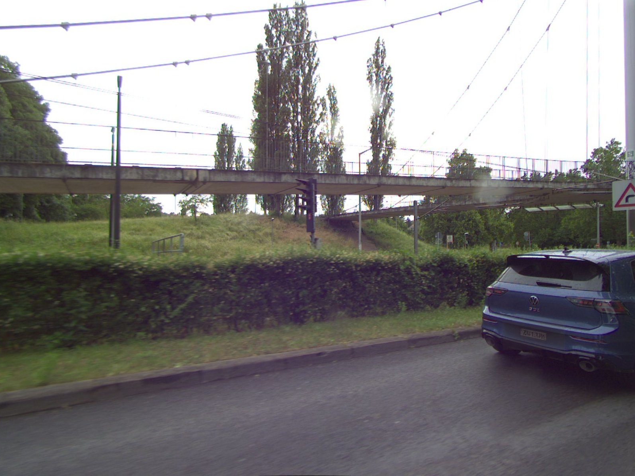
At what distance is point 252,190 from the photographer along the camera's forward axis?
1671cm

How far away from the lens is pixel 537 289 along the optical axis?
12.7 feet

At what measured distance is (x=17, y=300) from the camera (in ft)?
16.1

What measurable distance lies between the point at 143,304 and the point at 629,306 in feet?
20.0

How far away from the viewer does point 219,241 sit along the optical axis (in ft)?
130

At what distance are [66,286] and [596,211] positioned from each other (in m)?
70.2

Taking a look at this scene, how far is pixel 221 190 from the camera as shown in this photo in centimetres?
1592

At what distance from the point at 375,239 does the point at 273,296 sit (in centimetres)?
4421

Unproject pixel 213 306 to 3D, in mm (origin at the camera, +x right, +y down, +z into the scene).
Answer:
(-1745, 1100, 6508)

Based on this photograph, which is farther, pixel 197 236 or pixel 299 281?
pixel 197 236

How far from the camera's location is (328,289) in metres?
7.71

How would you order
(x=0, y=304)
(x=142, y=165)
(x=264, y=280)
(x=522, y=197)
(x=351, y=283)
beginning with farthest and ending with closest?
(x=522, y=197) > (x=142, y=165) > (x=351, y=283) > (x=264, y=280) > (x=0, y=304)

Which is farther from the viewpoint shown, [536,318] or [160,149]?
[160,149]

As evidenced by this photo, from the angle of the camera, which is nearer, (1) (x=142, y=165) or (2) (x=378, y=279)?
(2) (x=378, y=279)

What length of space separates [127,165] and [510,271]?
11211 millimetres

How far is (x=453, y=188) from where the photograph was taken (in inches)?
841

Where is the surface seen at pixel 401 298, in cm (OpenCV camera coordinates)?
(186, 128, 866)

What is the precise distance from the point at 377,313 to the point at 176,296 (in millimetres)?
4037

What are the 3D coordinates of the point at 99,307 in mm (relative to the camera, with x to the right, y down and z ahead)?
(-3078, 938, 5426)

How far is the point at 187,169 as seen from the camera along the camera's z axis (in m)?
12.7

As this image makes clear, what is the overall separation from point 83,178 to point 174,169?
2.58 m

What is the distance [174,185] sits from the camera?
545 inches

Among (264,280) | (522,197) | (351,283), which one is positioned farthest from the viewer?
(522,197)
